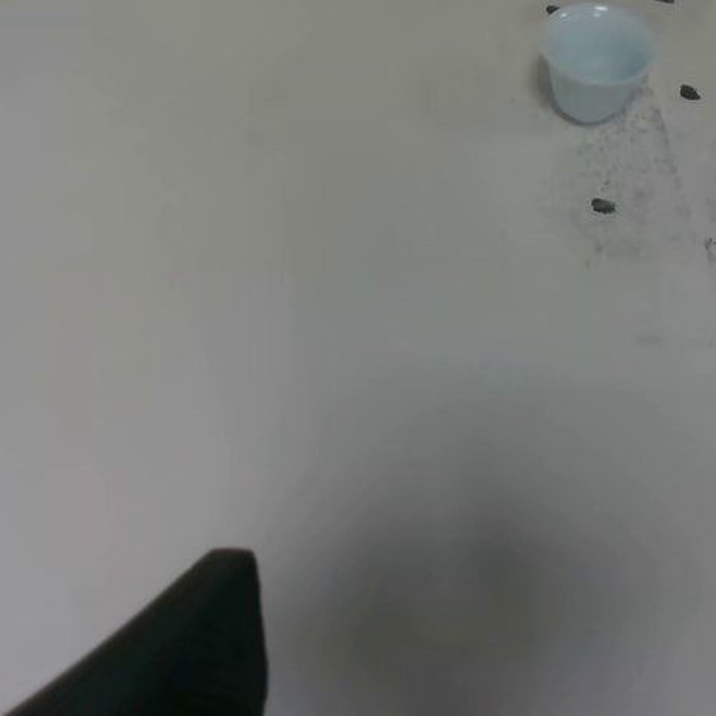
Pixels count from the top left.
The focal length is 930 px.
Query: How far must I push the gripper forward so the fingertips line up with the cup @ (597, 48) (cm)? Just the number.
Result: 39.3
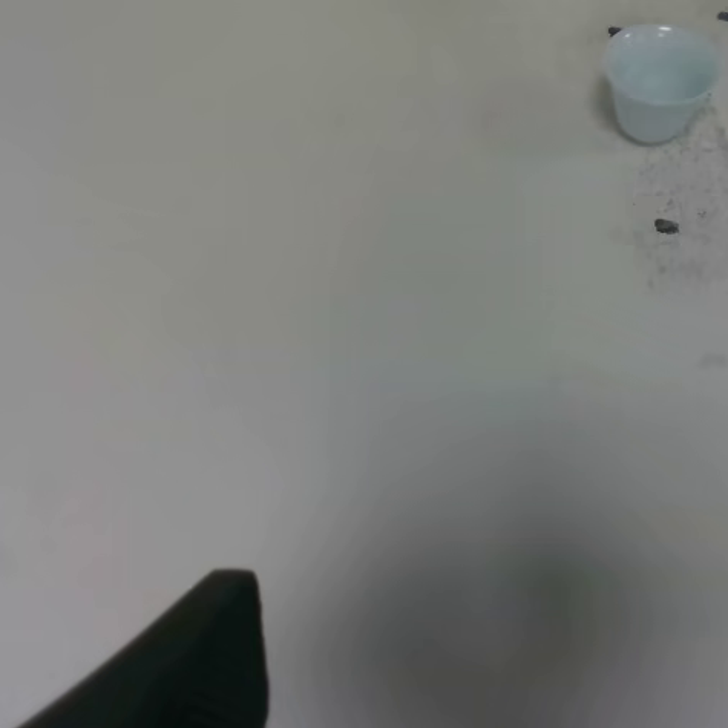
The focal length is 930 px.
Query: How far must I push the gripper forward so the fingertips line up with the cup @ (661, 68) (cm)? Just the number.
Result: 39.0
